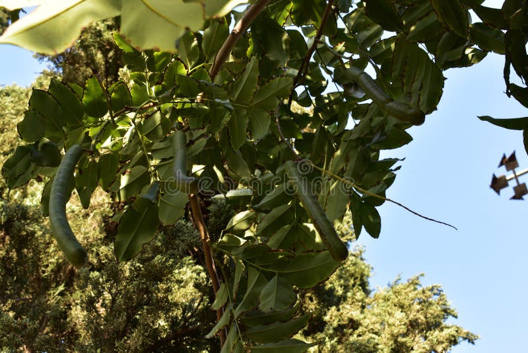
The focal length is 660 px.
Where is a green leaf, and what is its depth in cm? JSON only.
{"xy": [417, 75], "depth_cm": 111.7}
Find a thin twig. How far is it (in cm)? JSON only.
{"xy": [376, 195], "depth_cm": 103.1}
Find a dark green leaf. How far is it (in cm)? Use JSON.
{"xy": [305, 268], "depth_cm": 114.5}
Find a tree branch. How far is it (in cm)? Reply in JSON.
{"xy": [207, 253], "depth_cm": 120.9}
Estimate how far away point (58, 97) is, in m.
1.147
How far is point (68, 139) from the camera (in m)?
1.166
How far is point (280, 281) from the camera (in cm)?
115.5
